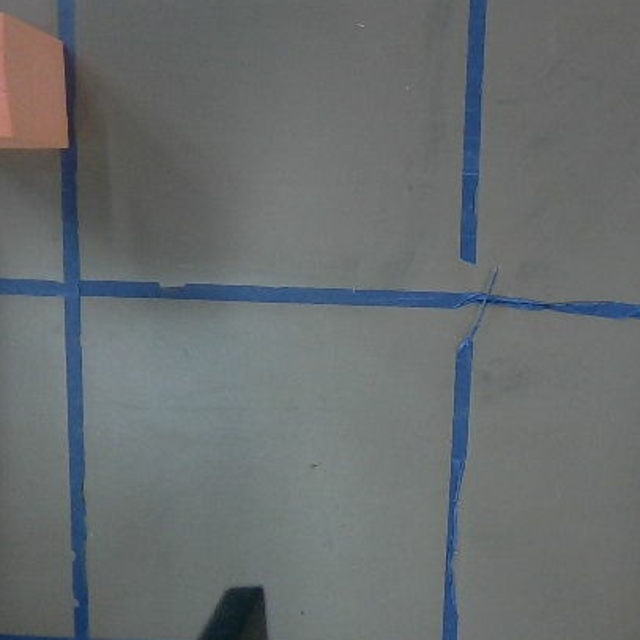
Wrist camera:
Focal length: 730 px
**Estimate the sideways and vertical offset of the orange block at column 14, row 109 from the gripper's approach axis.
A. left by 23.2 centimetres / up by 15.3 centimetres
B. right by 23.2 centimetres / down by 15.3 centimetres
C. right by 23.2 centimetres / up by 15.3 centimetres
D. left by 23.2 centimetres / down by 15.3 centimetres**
A.

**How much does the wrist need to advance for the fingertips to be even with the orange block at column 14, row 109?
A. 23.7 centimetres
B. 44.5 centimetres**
A.

